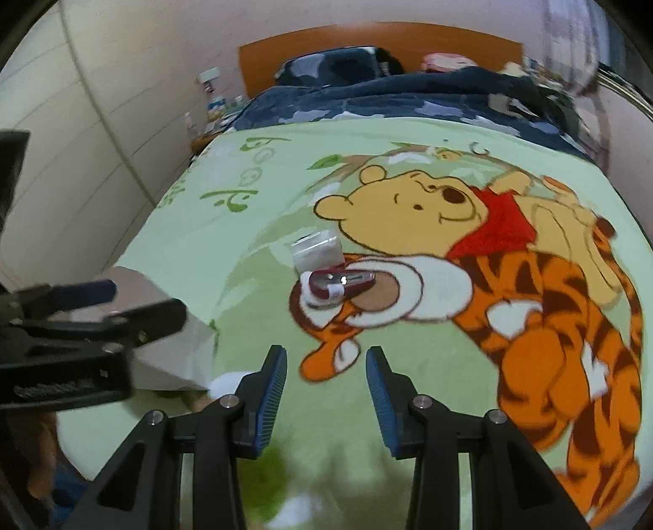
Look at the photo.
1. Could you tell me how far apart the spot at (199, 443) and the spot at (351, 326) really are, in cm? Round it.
31 cm
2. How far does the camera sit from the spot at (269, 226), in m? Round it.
0.53 m
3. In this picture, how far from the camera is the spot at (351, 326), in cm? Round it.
36 cm
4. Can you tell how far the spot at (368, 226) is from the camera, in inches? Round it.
19 in
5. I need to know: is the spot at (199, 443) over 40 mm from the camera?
yes
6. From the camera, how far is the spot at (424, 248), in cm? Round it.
42 cm
